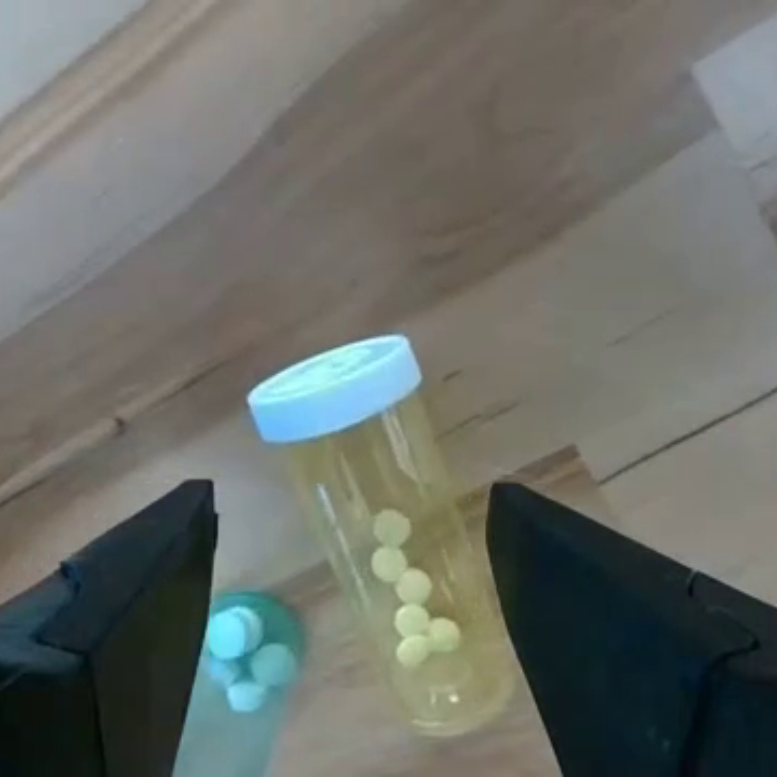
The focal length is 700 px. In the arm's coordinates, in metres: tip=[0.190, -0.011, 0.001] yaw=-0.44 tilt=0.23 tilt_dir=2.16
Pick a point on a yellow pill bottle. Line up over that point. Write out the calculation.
Yellow pill bottle: pixel (335, 409)
Where the gripper would land: (375, 479)
Error right in the image ≈ -0.005 m
Error up in the image ≈ 0.016 m
Image right, in the arm's axes = (cos(yaw), sin(yaw)) = (cos(-0.44), sin(-0.44)) = (0.905, -0.426)
Image up, in the arm's axes = (-sin(yaw), cos(yaw)) = (0.426, 0.905)
Move = error right · image right + error up · image up = -0.005 · (0.905, -0.426) + 0.016 · (0.426, 0.905) = (0.002, 0.017) m
Goal = tip + move = (0.190, -0.011) + (0.002, 0.017) = (0.192, 0.006) m
Length of the move = √(0.002² + 0.017²) = 0.017 m
Already lined up (within 0.02 m)? 0.017 < 0.02, so yes
